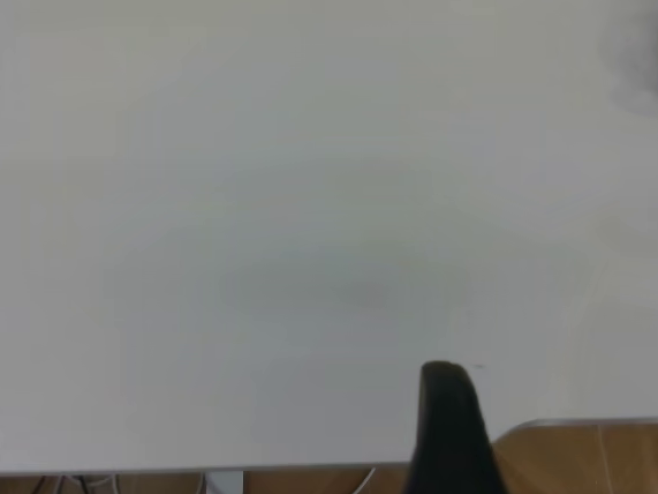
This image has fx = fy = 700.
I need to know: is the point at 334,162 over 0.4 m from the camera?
Yes.

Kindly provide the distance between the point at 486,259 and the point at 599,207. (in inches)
They're about 3.8 in apart.

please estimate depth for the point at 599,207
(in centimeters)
Close to 52.9 cm.

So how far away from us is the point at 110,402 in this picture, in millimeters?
The point at 110,402 sits about 480 mm away.

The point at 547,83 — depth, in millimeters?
I'd estimate 579 mm.

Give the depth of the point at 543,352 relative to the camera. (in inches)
Maybe 19.0 in.

